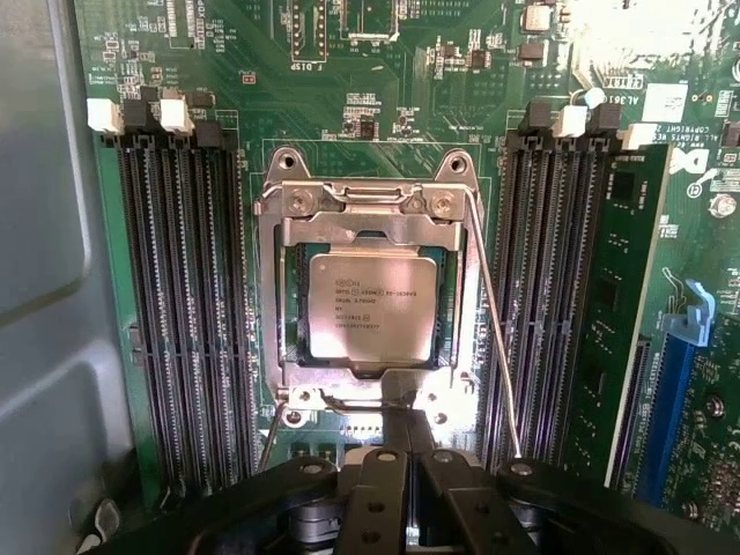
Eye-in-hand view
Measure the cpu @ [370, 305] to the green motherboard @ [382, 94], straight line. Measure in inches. About 2.7in, straight-line.
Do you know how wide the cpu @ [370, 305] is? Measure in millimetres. Just about 45mm.
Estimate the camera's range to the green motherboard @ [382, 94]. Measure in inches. The camera is 5.7in from the green motherboard @ [382, 94].
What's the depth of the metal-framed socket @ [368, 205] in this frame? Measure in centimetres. It's roughly 14.7cm from the lens.
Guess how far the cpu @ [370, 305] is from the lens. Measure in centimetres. 15.7cm from the camera.
